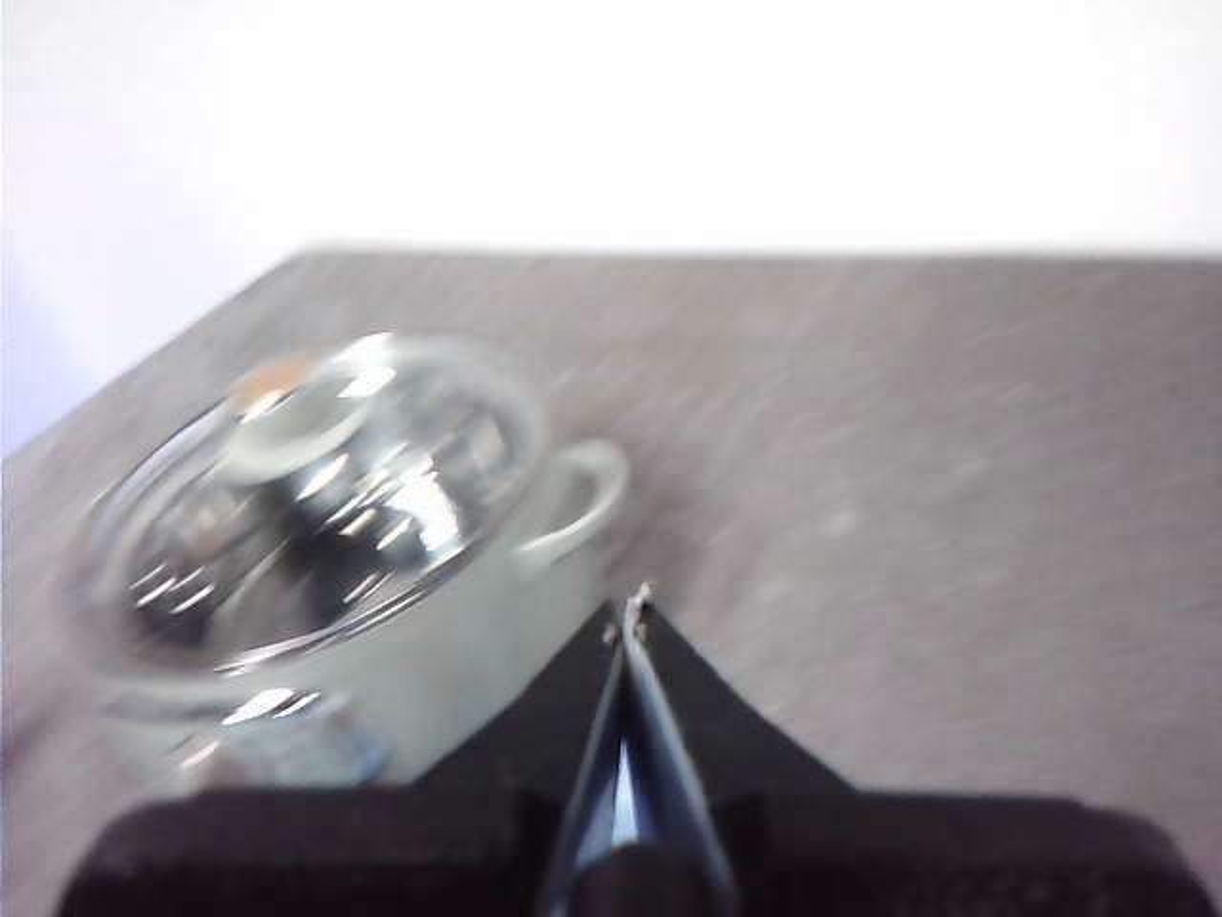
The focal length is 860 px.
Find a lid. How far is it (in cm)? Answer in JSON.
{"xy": [340, 486], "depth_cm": 51.6}
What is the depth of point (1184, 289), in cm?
62.5
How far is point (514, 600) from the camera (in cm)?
39.3
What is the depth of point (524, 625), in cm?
40.3
